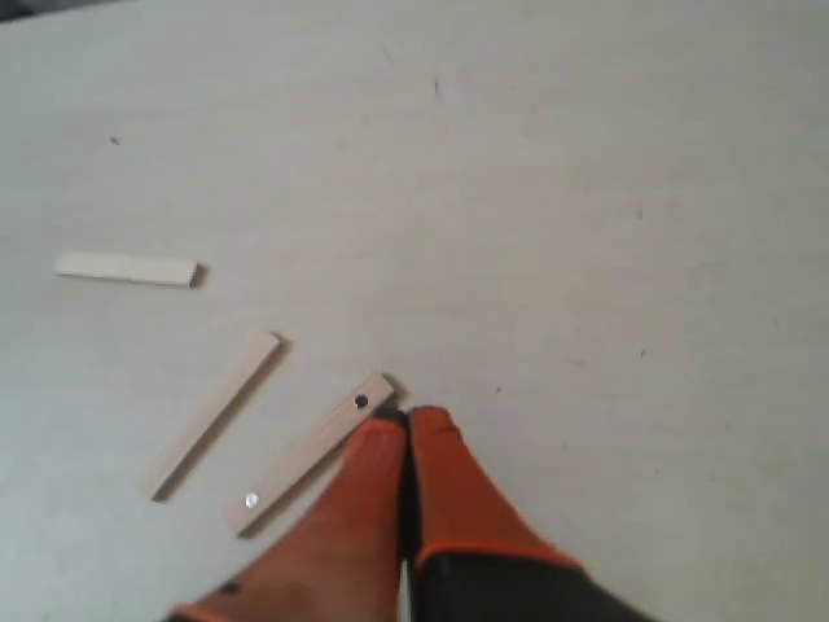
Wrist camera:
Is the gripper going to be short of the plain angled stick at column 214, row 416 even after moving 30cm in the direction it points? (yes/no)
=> No.
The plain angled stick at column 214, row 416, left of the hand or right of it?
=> Left.
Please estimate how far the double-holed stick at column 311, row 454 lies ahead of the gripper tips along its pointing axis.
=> 0.189m.
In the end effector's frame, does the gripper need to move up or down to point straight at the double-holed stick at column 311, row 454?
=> Down.
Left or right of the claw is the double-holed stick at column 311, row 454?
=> Left.
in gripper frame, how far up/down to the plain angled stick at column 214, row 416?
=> 0.128m down.
